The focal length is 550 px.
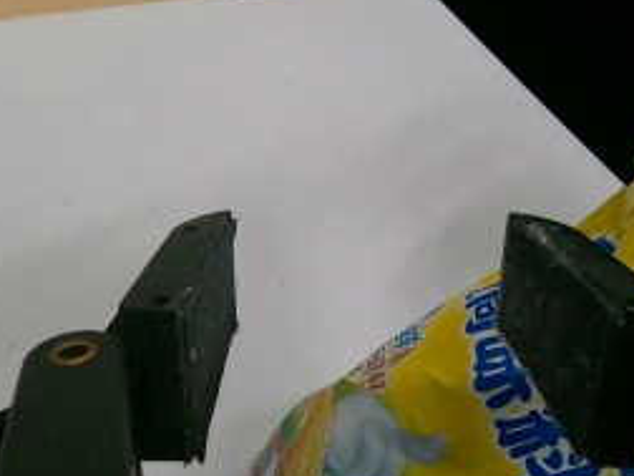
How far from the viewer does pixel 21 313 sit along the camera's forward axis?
208 millimetres

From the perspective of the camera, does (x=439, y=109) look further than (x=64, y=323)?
Yes

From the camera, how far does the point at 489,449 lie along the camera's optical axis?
0.435 feet

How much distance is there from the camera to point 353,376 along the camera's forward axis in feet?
0.565

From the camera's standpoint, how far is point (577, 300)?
7.9 centimetres

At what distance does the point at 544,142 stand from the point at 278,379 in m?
0.384

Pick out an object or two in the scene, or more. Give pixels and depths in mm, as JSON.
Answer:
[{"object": "pouch", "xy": [486, 436], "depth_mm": 133}]

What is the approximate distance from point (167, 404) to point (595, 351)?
0.059 m

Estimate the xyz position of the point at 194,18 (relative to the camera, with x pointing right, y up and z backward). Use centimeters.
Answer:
(-8.1, 14.5, -36.3)

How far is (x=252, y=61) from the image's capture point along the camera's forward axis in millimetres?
366

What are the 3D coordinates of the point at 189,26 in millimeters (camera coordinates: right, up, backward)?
(-82, 137, -356)

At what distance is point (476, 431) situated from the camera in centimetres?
13.5

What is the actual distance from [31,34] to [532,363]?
0.301m

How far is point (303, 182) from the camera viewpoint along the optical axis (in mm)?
325

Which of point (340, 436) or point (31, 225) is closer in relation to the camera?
point (340, 436)

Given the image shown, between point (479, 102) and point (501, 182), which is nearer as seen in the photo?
point (501, 182)

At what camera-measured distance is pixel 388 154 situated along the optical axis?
15.06 inches

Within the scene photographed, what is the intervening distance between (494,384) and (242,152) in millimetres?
218
